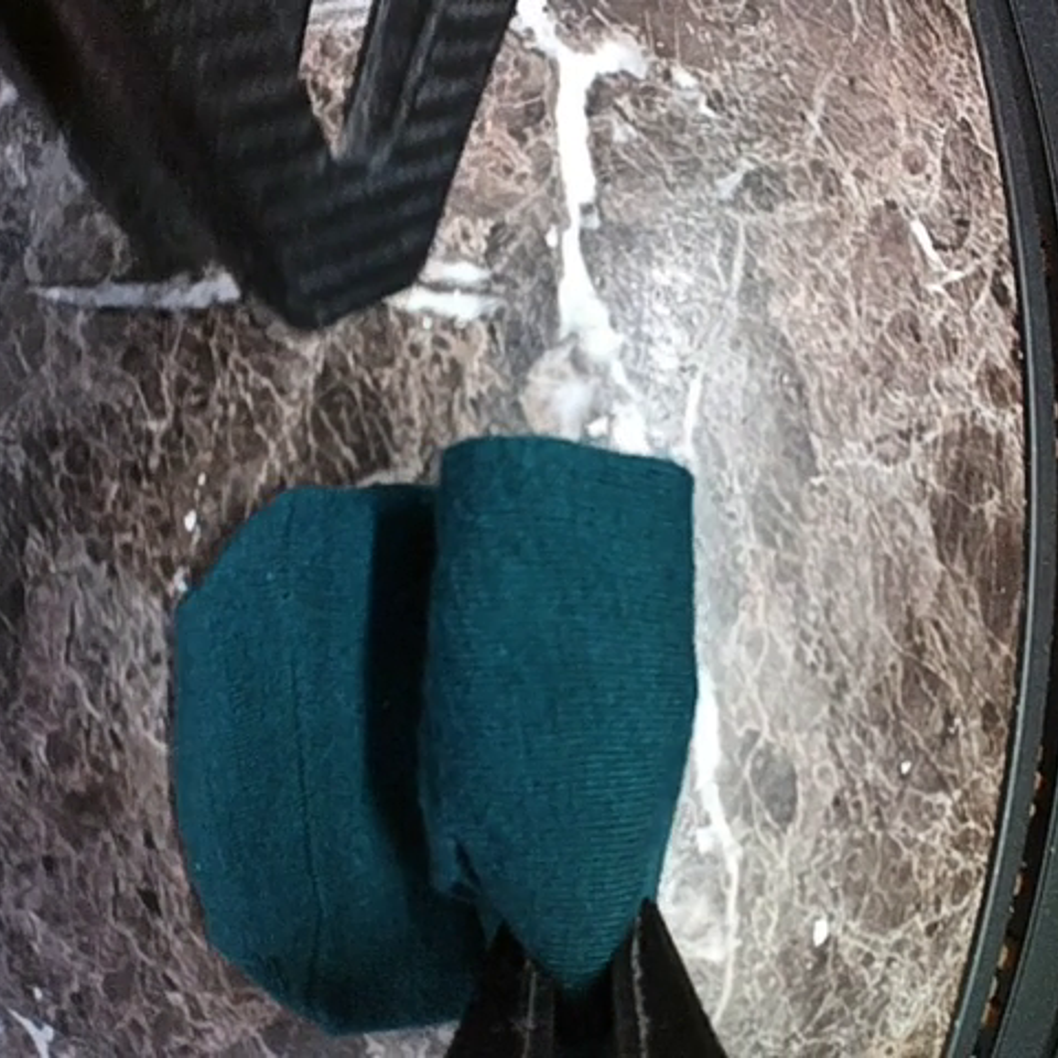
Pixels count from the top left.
Looking at the picture, what's the actual width of the rolled dark teal-green fabric sock (centimetres)? Return JSON.

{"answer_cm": 3.1}

Distance from the teal socks @ (455, 726) to the rolled dark teal-green fabric sock @ (538, 660) (centimetres)? Return JSON.

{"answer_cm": 1.2}

